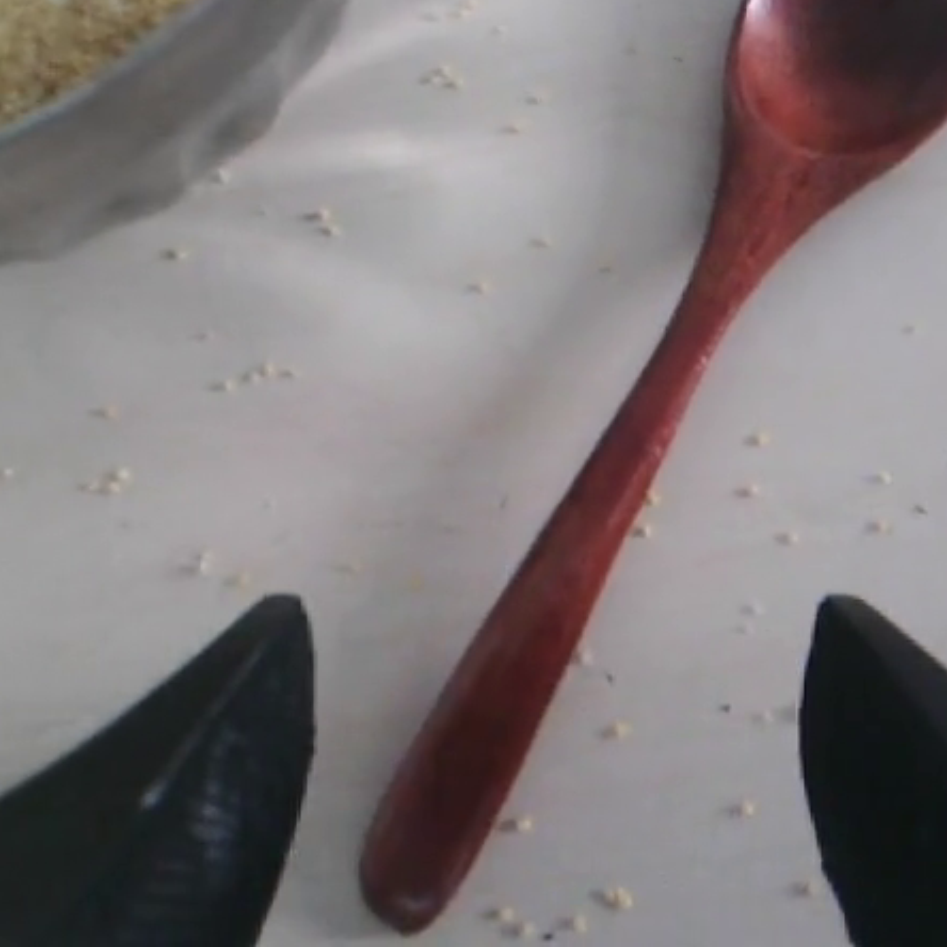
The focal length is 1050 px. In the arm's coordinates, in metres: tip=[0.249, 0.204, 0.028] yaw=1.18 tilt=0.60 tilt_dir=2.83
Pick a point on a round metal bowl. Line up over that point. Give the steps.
Round metal bowl: pixel (120, 146)
Going straight down, the gripper lands at: (573, 663)
Offset right in the image ≈ -0.049 m
Offset up in the image ≈ 0.057 m
Image right, in the arm's axes = (cos(yaw), sin(yaw)) = (cos(1.18), sin(1.18)) = (0.381, 0.925)
Image up, in the arm's axes = (-sin(yaw), cos(yaw)) = (-0.925, 0.381)
Move = offset right × image right + offset up × image up = -0.049 × (0.381, 0.925) + 0.057 × (-0.925, 0.381) = (-0.071, -0.024) m
Target = tip + move = (0.249, 0.204) + (-0.071, -0.024) = (0.178, 0.180) m
Length of the move = √((-0.071)² + (-0.024)²) = 0.075 m
Lined up already (within 0.02 m)? 0.075 ≥ 0.02, so no
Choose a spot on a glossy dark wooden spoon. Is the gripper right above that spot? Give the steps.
Glossy dark wooden spoon: pixel (869, 24)
Going straight down, the gripper lands at: (573, 663)
Offset right in the image ≈ 0.048 m
Offset up in the image ≈ 0.104 m
Image right, in the arm's axes = (cos(yaw), sin(yaw)) = (cos(1.18), sin(1.18)) = (0.381, 0.925)
Image up, in the arm's axes = (-sin(yaw), cos(yaw)) = (-0.925, 0.381)
Move = offset right × image right + offset up × image up = 0.048 × (0.381, 0.925) + 0.104 × (-0.925, 0.381) = (-0.078, 0.084) m
Target = tip + move = (0.249, 0.204) + (-0.078, 0.084) = (0.171, 0.288) m
Length of the move = √((-0.078)² + 0.084²) = 0.115 m
Lined up (within 0.02 m)? 0.115 ≥ 0.02, so no
